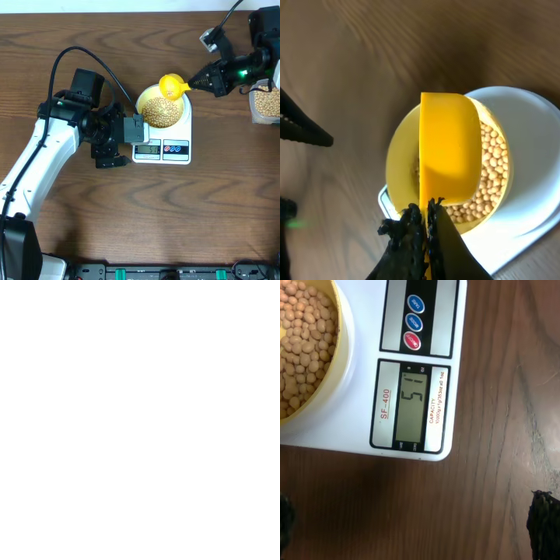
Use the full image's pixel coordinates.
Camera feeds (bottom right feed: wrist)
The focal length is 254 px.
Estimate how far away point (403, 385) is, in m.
0.196
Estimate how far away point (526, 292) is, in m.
0.207
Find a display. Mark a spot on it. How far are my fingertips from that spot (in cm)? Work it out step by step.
Where the fingertips would meet: pixel (410, 509), depth: about 9.5 cm
Display: pixel (411, 403), depth: about 19.5 cm
Ahead = object depth - fingertip depth = 19.5 - 9.5 = 10.0 cm
Right of the fingertips: about 0.0 cm
Down from the fingertips: about -4.6 cm
Total distance = sqrt(ahead^2 + right^2 + down^2) = sqrt(10.0^2 + 0.0^2 + (-4.6)^2) = 11.0 cm
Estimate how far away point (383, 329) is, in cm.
19.9
